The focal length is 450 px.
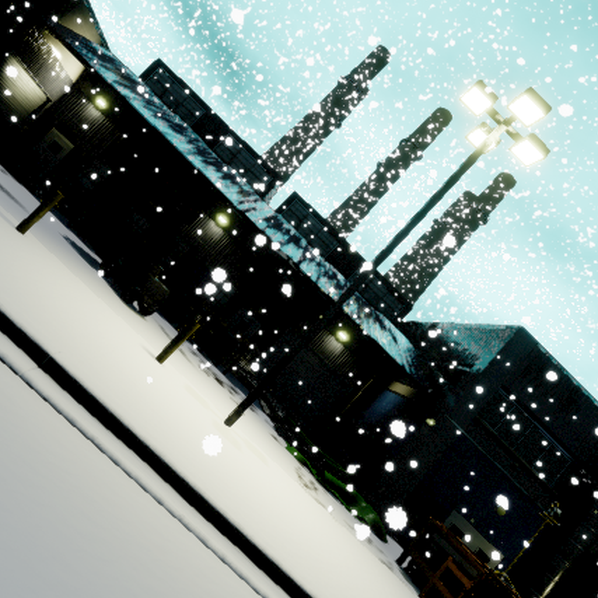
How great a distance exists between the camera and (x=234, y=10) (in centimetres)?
520

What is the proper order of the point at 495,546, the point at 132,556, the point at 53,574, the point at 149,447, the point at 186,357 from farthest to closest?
the point at 495,546 > the point at 186,357 > the point at 149,447 > the point at 132,556 > the point at 53,574

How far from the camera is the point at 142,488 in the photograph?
4.77 m

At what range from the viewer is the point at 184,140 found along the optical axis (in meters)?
21.2

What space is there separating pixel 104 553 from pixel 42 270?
6.14 meters

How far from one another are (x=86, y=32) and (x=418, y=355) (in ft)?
80.6

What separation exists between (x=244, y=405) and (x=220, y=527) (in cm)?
460

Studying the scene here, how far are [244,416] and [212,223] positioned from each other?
45.8 feet

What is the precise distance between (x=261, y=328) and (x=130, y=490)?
68.1 feet

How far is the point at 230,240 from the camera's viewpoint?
25.1 meters

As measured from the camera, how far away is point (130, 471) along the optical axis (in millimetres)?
4765

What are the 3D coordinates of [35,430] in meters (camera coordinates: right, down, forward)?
(-2.45, 1.22, 4.03)

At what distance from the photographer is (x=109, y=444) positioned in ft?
15.8

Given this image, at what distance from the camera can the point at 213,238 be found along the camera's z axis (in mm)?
24984

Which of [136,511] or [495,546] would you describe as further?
[495,546]

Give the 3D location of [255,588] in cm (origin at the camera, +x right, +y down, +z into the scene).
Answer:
(-49, 317, 494)

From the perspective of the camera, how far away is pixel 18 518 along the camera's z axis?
297 cm

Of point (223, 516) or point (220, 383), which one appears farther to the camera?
point (220, 383)

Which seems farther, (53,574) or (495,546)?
(495,546)

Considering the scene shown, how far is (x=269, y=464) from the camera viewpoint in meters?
10.0

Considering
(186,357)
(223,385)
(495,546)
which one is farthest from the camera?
(495,546)

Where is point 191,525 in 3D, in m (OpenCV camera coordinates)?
(-1.19, 2.47, 4.85)

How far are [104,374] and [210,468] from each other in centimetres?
199
